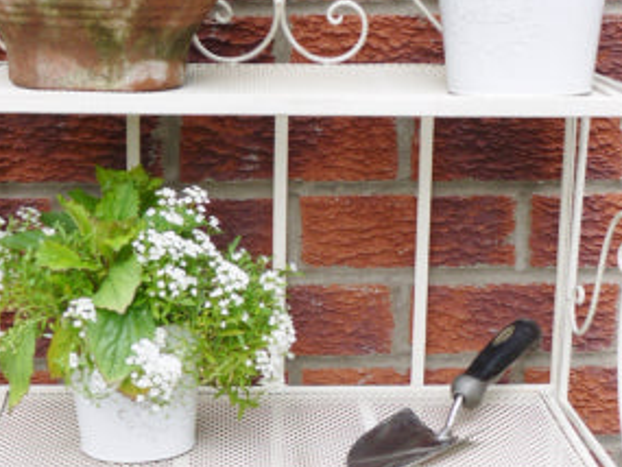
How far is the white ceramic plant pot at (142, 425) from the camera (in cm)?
141.3
